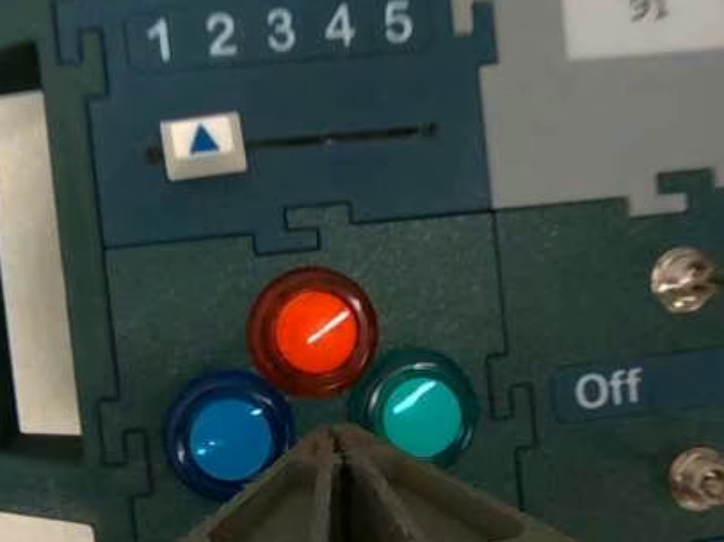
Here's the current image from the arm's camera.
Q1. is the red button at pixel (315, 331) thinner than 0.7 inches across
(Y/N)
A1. N

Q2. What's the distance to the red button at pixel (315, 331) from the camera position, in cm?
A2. 19.1 centimetres

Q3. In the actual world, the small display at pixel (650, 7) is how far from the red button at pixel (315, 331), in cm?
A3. 12.7 centimetres

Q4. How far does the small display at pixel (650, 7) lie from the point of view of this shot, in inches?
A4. 8.1 inches

